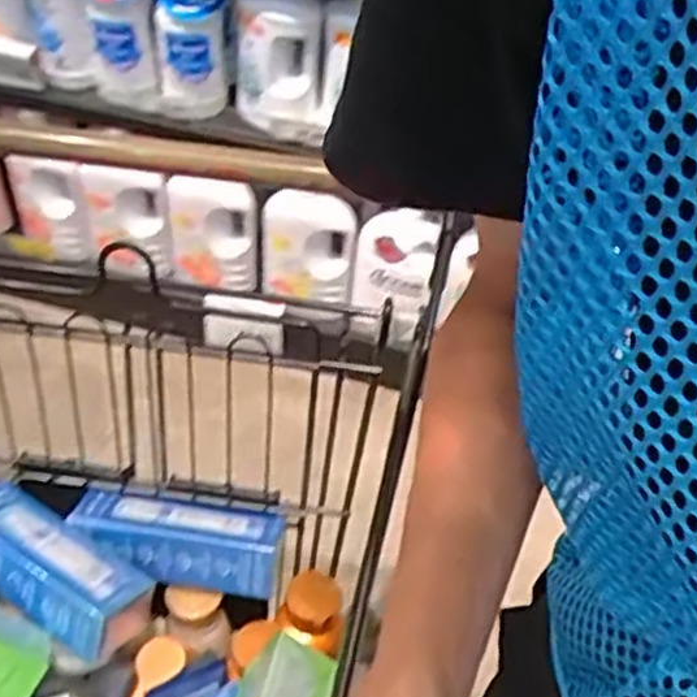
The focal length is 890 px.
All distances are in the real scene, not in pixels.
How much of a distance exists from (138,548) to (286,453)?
5.43 inches

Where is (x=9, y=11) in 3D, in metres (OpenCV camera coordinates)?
(-0.506, -0.504, 1.315)

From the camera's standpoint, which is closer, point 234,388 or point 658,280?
point 658,280

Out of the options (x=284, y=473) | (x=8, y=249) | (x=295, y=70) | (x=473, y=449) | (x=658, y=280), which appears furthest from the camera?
(x=8, y=249)

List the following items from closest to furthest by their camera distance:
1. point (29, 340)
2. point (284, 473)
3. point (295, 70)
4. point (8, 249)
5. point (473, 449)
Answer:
1. point (473, 449)
2. point (29, 340)
3. point (284, 473)
4. point (295, 70)
5. point (8, 249)

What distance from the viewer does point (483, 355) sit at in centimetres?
40.1

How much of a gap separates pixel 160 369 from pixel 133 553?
0.149 metres

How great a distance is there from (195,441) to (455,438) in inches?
14.31

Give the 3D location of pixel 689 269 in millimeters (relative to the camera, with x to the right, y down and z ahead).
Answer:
(89, -21, 236)

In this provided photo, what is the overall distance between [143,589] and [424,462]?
346 millimetres

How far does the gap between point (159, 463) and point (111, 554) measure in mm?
85

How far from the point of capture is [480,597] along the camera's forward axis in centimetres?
36.0

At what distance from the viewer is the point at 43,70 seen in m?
1.404

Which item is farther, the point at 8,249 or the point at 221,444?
the point at 8,249

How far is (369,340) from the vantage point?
25.89 inches

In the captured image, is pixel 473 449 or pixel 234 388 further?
pixel 234 388

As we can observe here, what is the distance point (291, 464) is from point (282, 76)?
78.4 centimetres

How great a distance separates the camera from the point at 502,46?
0.278 meters

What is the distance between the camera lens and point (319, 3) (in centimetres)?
126.9

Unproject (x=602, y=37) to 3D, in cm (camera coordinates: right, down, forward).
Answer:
(6.5, -8.0, 23.0)

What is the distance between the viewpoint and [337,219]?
1.424 metres

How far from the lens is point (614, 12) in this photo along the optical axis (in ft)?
0.742

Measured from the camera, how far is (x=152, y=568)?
699 millimetres
